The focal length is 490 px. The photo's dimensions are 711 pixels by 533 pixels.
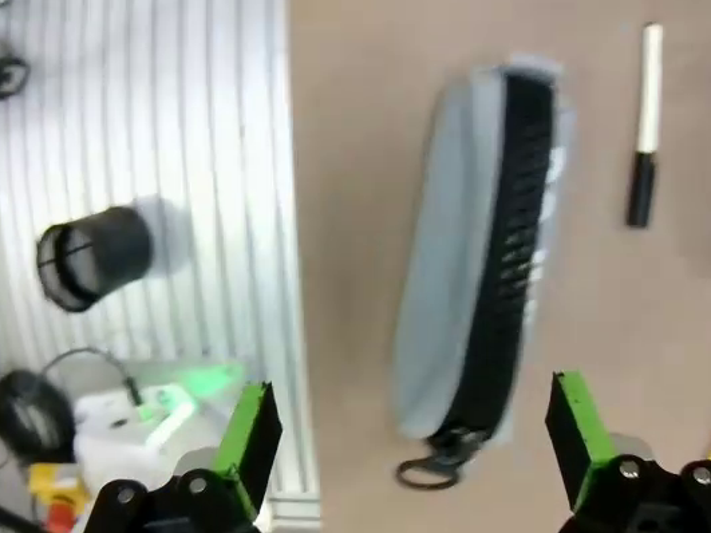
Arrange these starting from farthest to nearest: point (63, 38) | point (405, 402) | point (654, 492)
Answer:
1. point (63, 38)
2. point (405, 402)
3. point (654, 492)

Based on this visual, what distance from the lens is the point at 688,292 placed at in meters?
0.30

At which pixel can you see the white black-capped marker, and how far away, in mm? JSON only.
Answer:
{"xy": [647, 123], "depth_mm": 268}

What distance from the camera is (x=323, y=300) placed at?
32.2 cm

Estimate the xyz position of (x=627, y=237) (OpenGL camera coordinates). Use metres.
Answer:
(0.182, 0.020, -0.294)

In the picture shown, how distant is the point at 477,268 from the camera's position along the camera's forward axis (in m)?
0.22

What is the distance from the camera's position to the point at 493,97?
0.21 meters

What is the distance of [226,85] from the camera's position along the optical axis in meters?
0.43

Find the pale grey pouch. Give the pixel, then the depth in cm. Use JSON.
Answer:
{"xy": [486, 251], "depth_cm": 21.8}

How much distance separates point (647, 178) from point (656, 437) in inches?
8.43

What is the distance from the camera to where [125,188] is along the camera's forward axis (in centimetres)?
46.5

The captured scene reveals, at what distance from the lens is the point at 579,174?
0.29 meters

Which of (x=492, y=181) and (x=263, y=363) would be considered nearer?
(x=492, y=181)

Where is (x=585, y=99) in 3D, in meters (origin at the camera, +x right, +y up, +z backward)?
(0.145, 0.106, -0.274)

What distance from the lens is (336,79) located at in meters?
0.28

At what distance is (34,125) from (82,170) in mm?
90

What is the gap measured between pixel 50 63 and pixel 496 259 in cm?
50.9

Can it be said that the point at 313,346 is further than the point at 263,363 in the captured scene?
No

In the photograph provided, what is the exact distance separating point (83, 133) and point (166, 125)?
104 millimetres
